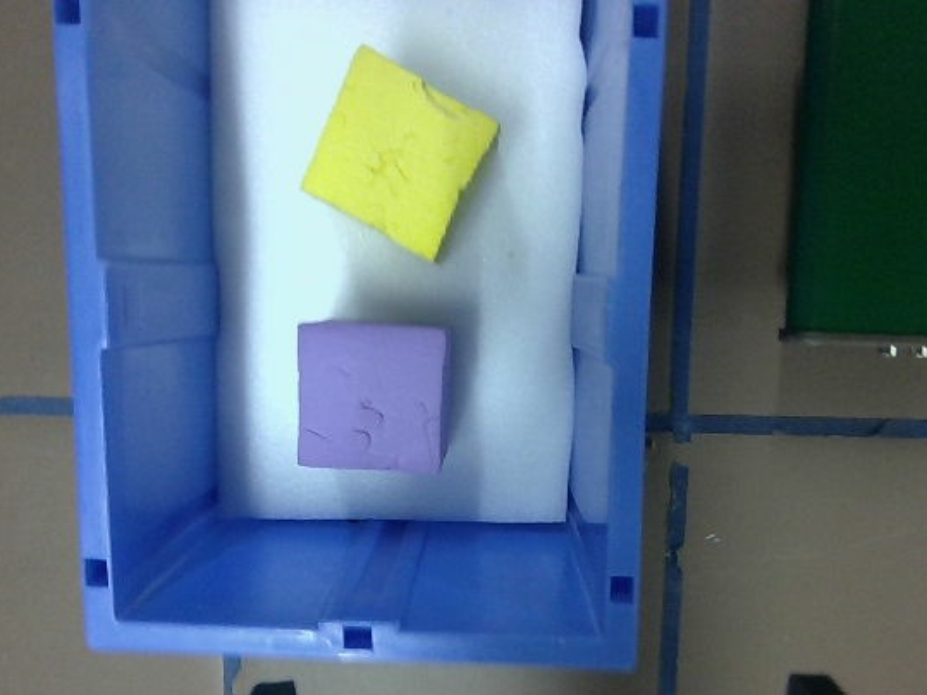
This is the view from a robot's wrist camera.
Not the length, the width: how wide is the yellow block near (398, 150)? Use millimetres. Just the number.
=> 59
How far is the yellow block near (398, 150) away from the purple block near (374, 394)? Use millimetres. Just the number.
=> 97
I'm about to grab the purple block near (374, 394). How wide is it? Use millimetres. Just the number.
=> 60
